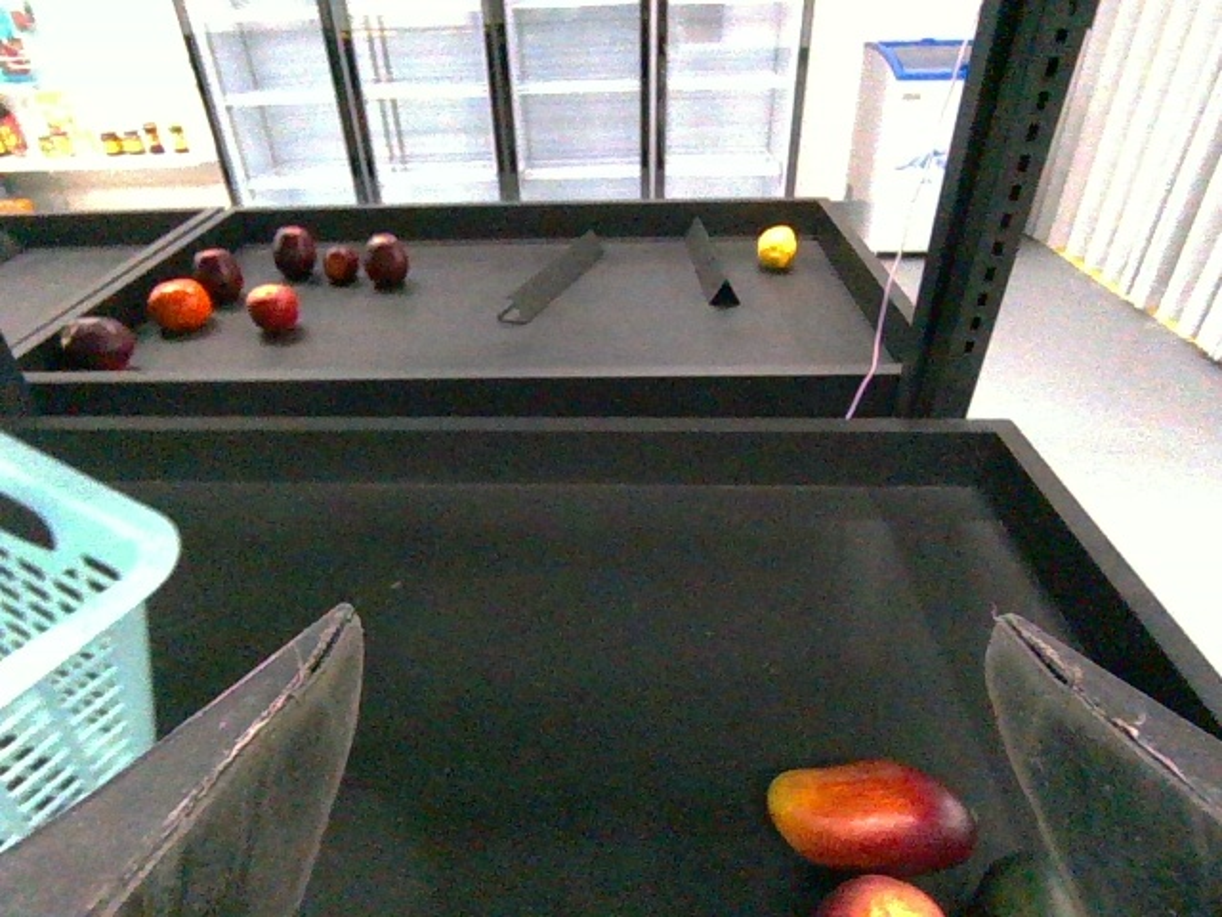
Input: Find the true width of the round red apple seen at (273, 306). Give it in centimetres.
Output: 7.3 cm.
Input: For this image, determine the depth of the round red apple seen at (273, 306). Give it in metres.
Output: 1.169 m.
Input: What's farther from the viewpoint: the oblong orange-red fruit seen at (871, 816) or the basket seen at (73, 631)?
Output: The oblong orange-red fruit.
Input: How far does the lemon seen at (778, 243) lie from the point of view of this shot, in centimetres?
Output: 136.4 cm.
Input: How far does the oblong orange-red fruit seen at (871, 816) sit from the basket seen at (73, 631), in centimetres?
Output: 43.4 cm.
